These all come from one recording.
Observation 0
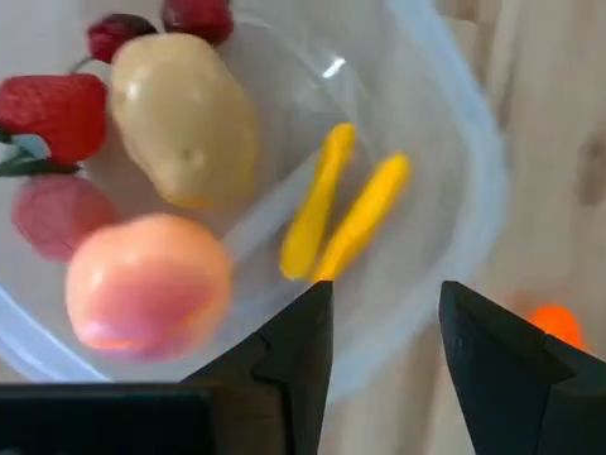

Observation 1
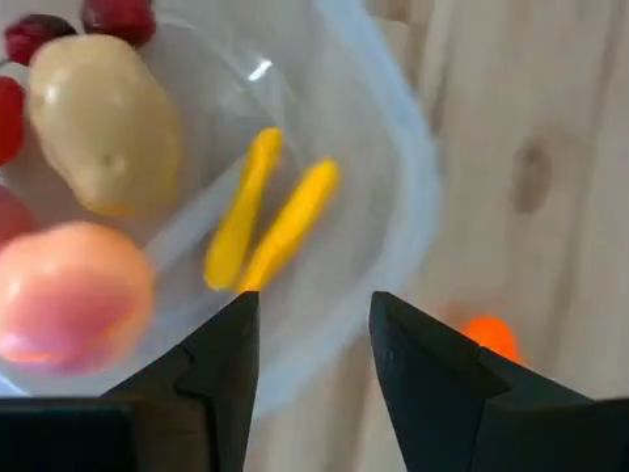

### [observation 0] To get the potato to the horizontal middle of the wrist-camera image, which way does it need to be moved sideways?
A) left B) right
B) right

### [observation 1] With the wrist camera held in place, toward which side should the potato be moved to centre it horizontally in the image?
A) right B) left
A) right

